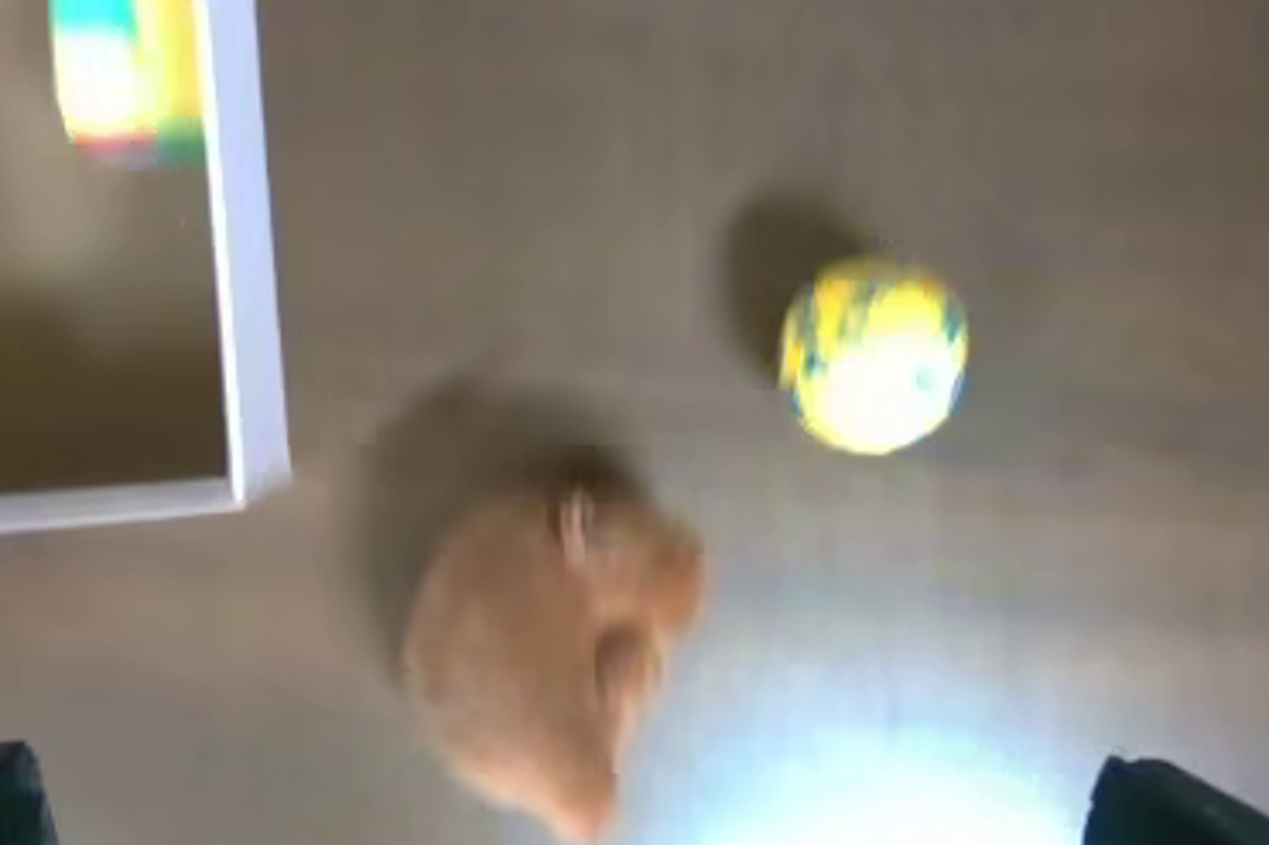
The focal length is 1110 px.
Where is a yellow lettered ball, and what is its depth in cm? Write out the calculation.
Pixel: (873, 350)
Opposite edges: (873, 258), (873, 453)
Span in pixels = 453 - 258 = 195 px
Physical span: about 7.0 cm
Depth = focal length * physical span / span in pixels = 1110 * 7.0 / 195 = 39.8 cm
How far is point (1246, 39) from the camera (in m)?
0.464
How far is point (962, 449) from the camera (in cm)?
44.9
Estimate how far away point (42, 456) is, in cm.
40.1
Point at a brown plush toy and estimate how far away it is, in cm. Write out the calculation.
Pixel: (562, 590)
Opposite edges: (418, 593), (656, 688)
Span in pixels = sqrt((656 - 418)^2 + (688 - 593)^2) = 256 px
Physical span: about 8.5 cm
Depth = focal length * physical span / span in pixels = 1110 * 8.5 / 256 = 36.9 cm
